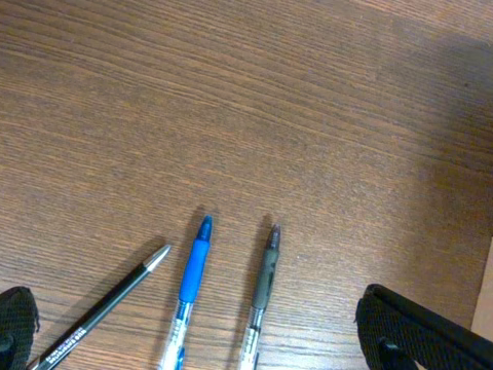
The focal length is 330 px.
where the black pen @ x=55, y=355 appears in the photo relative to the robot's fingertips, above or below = Below.
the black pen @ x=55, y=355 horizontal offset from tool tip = 0.090 m to the left.
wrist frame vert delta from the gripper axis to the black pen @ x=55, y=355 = 0.113 m down.
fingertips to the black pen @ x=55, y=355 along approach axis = 0.068 m.
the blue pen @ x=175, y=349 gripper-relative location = 0.017 m to the left, then 0.120 m down, then 0.077 m forward.
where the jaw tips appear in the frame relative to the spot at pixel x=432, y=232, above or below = Below.
